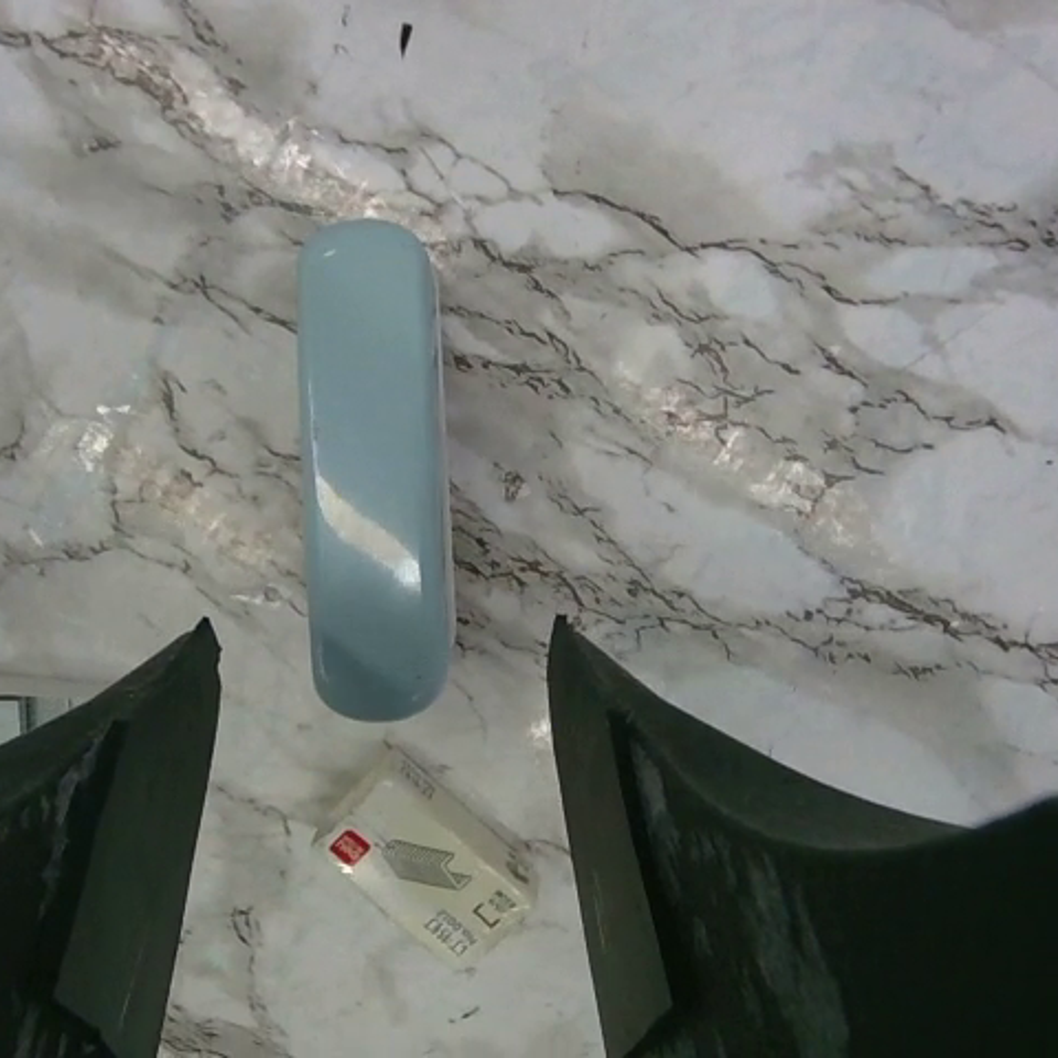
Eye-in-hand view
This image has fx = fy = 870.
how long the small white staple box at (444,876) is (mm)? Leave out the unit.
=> 55
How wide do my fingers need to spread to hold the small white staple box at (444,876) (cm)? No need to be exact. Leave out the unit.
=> 3
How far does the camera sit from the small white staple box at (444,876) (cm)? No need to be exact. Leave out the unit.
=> 23
